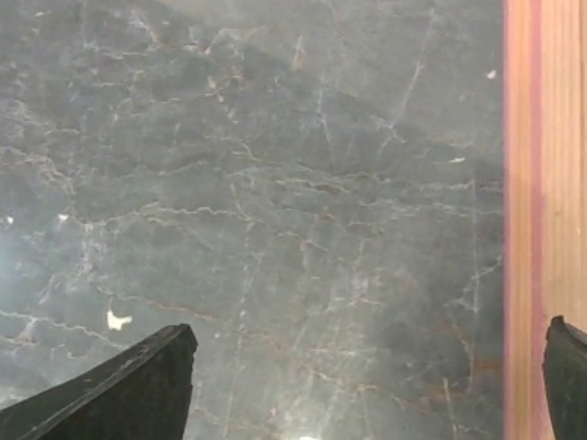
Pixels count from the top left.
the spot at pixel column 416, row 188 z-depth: 19.9 cm
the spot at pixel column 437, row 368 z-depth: 19.1 cm
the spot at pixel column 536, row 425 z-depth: 17.5 cm
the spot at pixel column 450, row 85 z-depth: 19.8 cm
